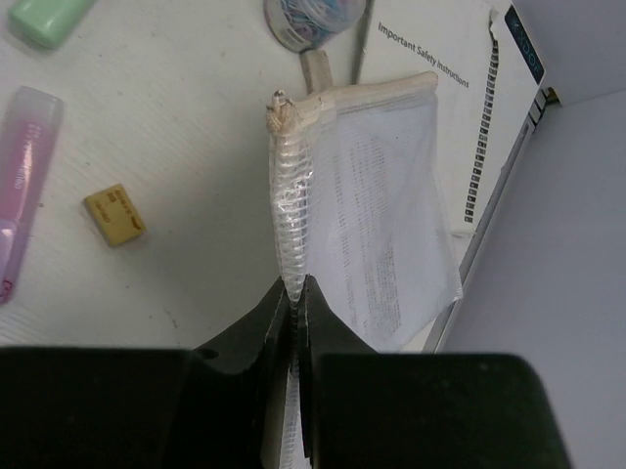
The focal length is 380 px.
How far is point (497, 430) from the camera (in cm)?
3.0
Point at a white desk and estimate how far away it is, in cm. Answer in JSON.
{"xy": [176, 107], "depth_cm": 25.7}
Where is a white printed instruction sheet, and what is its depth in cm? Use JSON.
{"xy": [445, 68], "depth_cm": 38.6}
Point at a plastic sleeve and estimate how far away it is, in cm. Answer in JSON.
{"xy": [381, 225], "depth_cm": 30.9}
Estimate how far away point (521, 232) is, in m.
0.484
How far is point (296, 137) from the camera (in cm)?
12.3
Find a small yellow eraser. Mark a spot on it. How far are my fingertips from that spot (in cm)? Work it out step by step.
Where the fingertips would meet: pixel (297, 283), depth ≈ 14.9 cm
Small yellow eraser: pixel (114, 215), depth ≈ 22.5 cm
Ahead = object depth − fingertip depth = 22.5 − 14.9 = 7.6 cm
Right of the fingertips ≈ -11.1 cm
Down from the fingertips ≈ -3.1 cm
Straight-line distance = √(ahead² + right² + down²) = √(7.6² + (-11.1)² + (-3.1)²) = 13.8 cm
